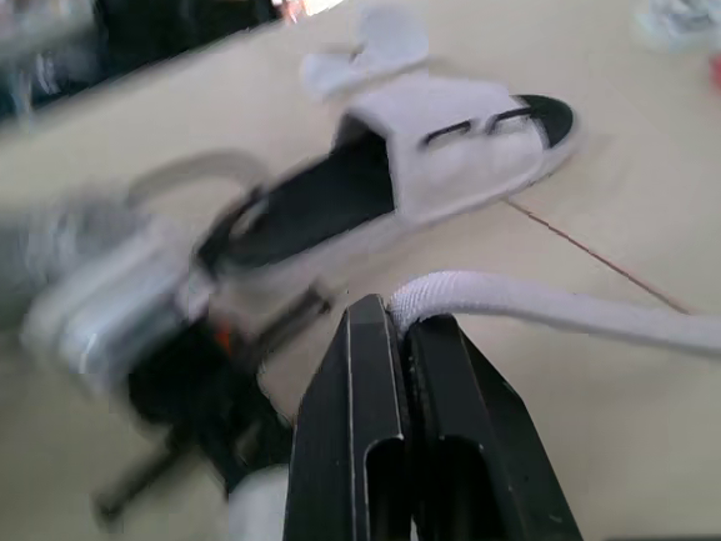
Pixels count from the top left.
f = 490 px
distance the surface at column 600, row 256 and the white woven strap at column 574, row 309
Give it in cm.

19.1

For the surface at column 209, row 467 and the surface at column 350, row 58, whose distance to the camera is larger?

surface at column 350, row 58

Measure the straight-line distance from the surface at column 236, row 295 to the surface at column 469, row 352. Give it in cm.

22.7

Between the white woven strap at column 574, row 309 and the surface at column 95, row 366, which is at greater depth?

surface at column 95, row 366

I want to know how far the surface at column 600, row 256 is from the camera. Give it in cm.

25.1

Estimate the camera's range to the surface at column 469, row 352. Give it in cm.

7.3

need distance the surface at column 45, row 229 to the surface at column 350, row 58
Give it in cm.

24.3

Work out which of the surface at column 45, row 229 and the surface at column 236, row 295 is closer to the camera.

surface at column 45, row 229

